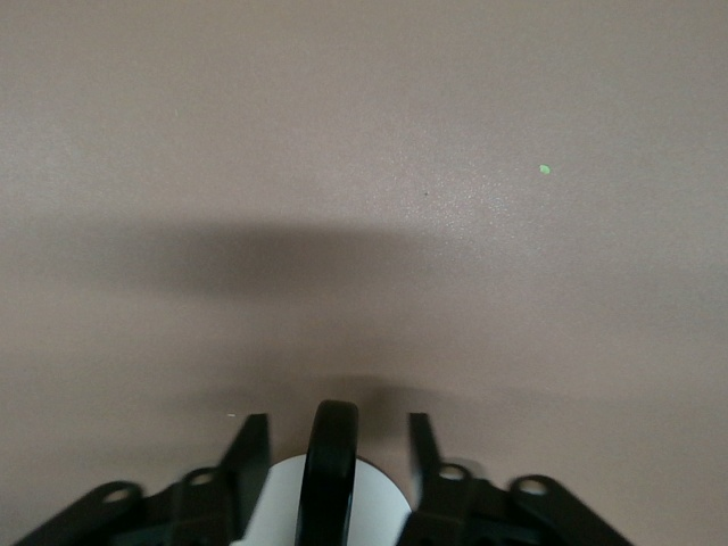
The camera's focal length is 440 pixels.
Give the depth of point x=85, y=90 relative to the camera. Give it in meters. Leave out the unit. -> 0.186
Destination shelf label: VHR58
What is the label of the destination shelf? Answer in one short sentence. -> The destination shelf label is VHR58.
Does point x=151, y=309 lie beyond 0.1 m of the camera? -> Yes.
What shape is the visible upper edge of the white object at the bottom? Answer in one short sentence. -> Its visible upper edge is curved like an arc.
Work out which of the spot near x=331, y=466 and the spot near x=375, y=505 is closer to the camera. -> spot near x=331, y=466
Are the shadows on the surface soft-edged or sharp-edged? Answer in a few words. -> Soft-edged and blurry.
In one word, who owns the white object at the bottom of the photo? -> Unknown.
